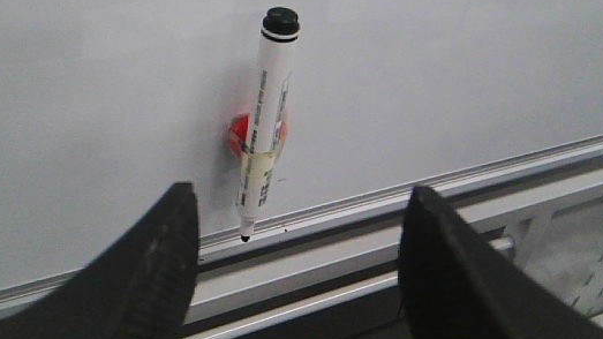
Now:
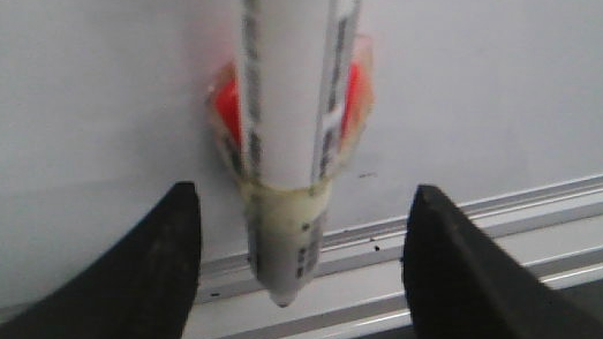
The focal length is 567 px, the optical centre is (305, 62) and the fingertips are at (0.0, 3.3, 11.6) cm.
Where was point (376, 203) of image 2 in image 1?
[286, 200]
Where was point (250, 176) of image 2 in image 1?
[250, 149]
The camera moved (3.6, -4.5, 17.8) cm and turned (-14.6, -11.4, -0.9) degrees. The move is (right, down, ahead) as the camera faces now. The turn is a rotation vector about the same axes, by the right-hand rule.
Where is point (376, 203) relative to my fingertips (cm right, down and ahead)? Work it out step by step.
Match in image 1: (286, 200)
Lens distortion: small
Corrected for the turn = (286, 200) rotated by (14.6, 11.4, 0.9) degrees = (398, 54)
Parallax in y = 54 - 203 = -149 px
Pixels from centre = 54 - 62 = -8 px
Depth = (focal length · move down - pixels from centre · move ahead) / parallax = (567 · (-4.5) - (-8) · 17.8) / (-149) = (-2551.5 - (-142.4)) / (-149) = -2409.1 / (-149) = 16.2 cm
Right of the camera = (x - centre x) · depth / focal length = (376 - 305) · 16.2 / 567 = 2.0 cm
Down from the camera = (y - centre y) · depth / focal length = (203 - 62) · 16.2 / 567 = 4.0 cm
From the fingertips = (right, down, depth) - fingertips = (2.0, 4.0, 16.2) - (0.0, 3.3, 11.6) = (2.0, 0.7, 4.6) cm
Is that point where the fingertips would close? no
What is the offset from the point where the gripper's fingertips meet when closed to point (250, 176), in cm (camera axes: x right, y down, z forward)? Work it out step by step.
Match in image 1: (250, 149)
Lens distortion: small
Corrected for the turn = (250, 149) rotated by (14.6, 11.4, 0.9) degrees = (364, 3)
Parallax in y = 3 - 176 = -173 px
Pixels from centre = 3 - 62 = -59 px
Depth = (focal length · move down - pixels from centre · move ahead) / parallax = (567 · (-4.5) - (-59) · 17.8) / (-173) = (-2551.5 - (-1050.2)) / (-173) = -1501.3 / (-173) = 8.7 cm
Right of the camera = (x - centre x) · depth / focal length = (250 - 305) · 8.7 / 567 = -0.8 cm
Down from the camera = (y - centre y) · depth / focal length = (176 - 62) · 8.7 / 567 = 1.7 cm
From the fingertips = (right, down, depth) - fingertips = (-0.8, 1.7, 8.7) - (0.0, 3.3, 11.6) = (-0.8, -1.6, -2.9) cm
Is that point where the fingertips would close? no
